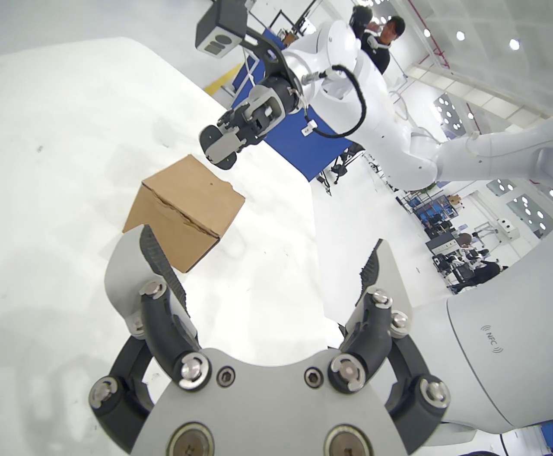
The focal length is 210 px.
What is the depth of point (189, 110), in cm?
43.5
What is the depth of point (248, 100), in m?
0.27
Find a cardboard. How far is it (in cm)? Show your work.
Position in the image: (189, 208)
Edges: (142, 183), (221, 237)
Span in pixels = √((221 - 142)² + (237 - 183)²) = 96 px
Actual span ≈ 8.1 cm
Distance from the camera = focal length · actual span / span in pixels = 210 · 8.1 / 96 = 17.7 cm
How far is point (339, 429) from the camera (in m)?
0.05
